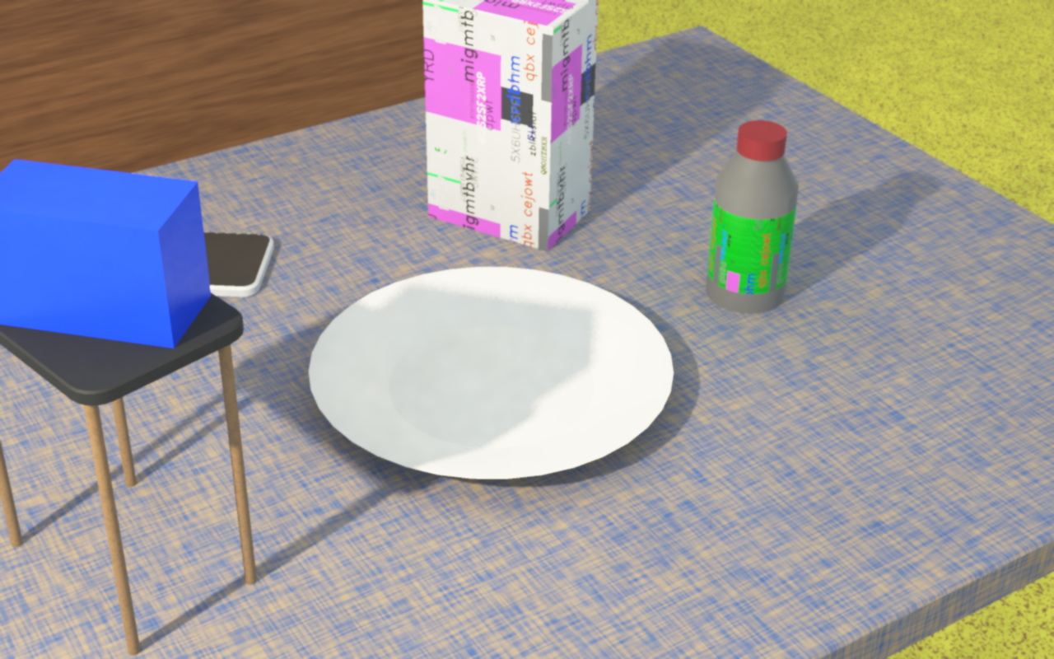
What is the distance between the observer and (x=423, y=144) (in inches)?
47.86

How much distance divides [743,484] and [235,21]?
0.82 m

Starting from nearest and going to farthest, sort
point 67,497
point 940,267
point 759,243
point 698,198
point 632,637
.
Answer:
point 632,637
point 67,497
point 759,243
point 940,267
point 698,198

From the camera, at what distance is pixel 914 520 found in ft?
2.83

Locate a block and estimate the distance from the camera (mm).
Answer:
(100, 253), 680 mm

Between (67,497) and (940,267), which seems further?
(940,267)

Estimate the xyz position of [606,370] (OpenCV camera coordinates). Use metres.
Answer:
(0.048, 0.025, 0.960)

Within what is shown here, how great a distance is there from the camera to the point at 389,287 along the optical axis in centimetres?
101.2

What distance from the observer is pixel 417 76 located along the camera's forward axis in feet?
5.37

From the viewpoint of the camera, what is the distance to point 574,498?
2.861 feet

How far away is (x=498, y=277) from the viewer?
1027 millimetres

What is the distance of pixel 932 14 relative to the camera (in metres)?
3.70

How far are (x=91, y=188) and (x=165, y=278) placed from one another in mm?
56

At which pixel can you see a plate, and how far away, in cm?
(491, 372), 96.2 cm

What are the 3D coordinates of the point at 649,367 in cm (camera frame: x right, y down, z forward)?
(7.3, 2.3, 94.8)

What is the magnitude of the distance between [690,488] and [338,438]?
20.4 centimetres

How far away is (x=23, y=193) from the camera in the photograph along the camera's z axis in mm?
692

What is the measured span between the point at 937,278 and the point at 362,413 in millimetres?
408

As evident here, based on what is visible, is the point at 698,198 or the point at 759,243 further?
the point at 698,198
